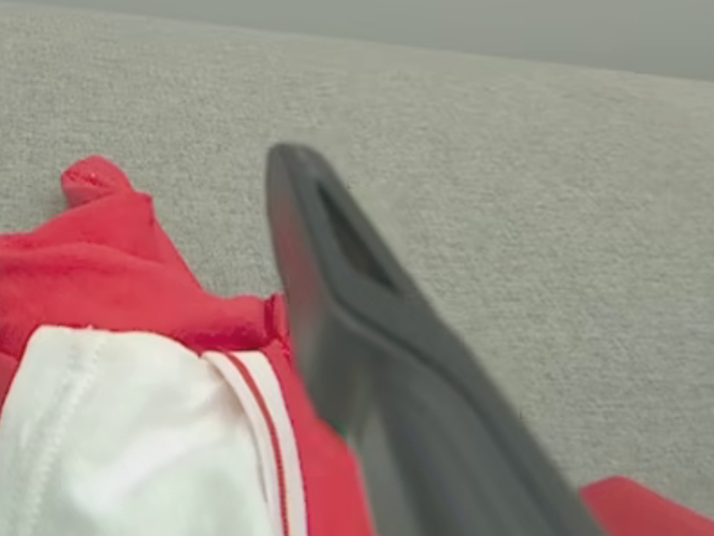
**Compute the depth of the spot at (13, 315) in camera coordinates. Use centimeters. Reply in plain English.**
About 19.9 cm from the camera.

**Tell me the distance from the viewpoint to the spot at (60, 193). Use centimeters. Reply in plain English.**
It's 29.4 cm away.

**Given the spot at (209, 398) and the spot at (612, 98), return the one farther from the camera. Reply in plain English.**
I think the spot at (612, 98).

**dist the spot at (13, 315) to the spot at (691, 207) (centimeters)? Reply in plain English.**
Straight line: 32.4 cm.

